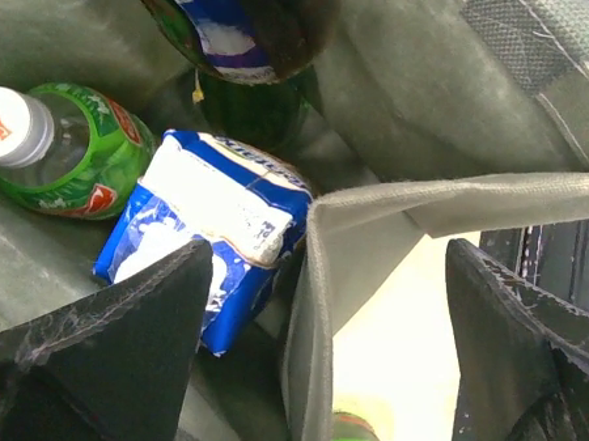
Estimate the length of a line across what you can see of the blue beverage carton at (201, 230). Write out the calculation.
Physical span ≈ 5.9 cm
Opposite edges: (133, 190), (275, 274)
Span in pixels = √((275 − 133)² + (274 − 190)²) = 165 px
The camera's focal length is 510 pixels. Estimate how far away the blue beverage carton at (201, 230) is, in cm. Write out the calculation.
Distance = focal length × physical span / span in pixels = 510 × 5.9 / 165 = 18.2 cm
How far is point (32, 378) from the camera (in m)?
0.063
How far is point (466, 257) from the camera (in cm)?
13.0
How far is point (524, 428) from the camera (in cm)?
8.8
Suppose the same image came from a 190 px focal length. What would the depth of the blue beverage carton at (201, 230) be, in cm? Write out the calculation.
Distance = focal length × physical span / span in pixels = 190 × 5.9 / 165 = 6.8 cm
